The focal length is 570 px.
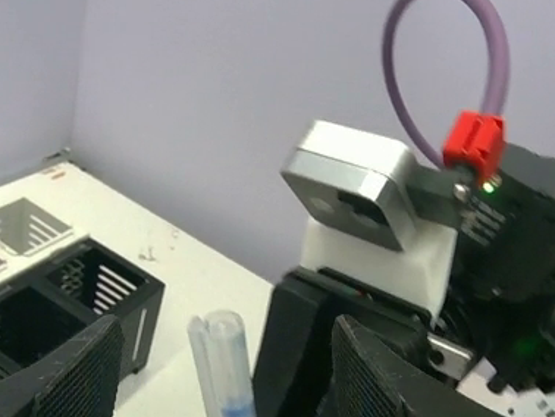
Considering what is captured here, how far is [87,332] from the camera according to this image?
12.7cm

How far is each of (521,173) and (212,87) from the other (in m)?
0.679

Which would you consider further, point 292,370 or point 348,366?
point 292,370

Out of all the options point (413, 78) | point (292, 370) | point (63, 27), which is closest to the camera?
point (292, 370)

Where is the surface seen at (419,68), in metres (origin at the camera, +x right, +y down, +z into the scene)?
(0.173, -0.170, 0.726)

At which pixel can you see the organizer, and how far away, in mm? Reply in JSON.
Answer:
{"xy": [46, 323], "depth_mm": 547}

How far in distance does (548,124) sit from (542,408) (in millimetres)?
349

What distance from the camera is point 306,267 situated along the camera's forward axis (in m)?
0.234

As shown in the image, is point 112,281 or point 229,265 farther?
point 229,265

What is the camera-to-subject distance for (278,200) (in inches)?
34.55

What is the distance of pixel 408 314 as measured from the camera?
8.02 inches

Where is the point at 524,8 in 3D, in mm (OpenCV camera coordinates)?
(271, -218, 658)

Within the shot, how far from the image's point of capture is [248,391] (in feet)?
0.525

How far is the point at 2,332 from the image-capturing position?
20.78 inches

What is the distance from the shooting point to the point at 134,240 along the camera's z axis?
0.861m

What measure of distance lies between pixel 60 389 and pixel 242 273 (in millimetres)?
776

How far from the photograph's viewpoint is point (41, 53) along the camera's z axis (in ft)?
2.912

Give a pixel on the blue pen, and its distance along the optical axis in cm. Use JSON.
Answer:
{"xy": [232, 404], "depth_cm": 15.9}

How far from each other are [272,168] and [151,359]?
1.113 feet
